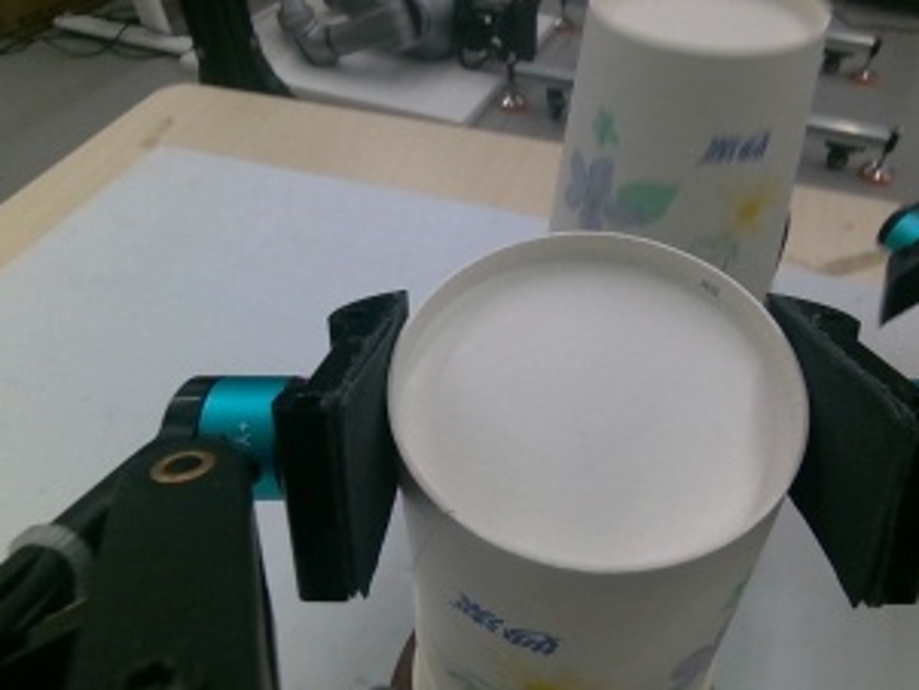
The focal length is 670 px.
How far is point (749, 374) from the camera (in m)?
0.089
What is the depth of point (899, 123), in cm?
171.8
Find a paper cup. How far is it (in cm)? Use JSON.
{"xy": [703, 38], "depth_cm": 13.3}
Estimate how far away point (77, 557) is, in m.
0.066
